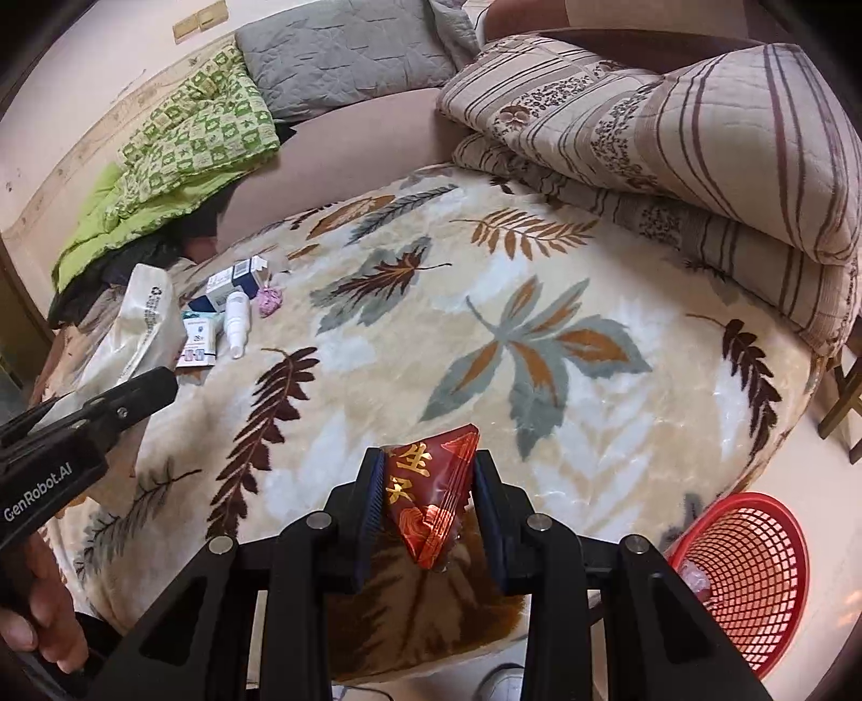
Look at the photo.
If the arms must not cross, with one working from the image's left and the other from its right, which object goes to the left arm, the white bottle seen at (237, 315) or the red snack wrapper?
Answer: The white bottle
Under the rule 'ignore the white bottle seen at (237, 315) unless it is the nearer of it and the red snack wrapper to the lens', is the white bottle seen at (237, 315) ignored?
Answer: Yes
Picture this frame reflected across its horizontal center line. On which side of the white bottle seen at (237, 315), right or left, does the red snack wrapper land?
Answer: Right
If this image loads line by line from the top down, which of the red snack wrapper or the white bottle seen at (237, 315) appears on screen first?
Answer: The white bottle
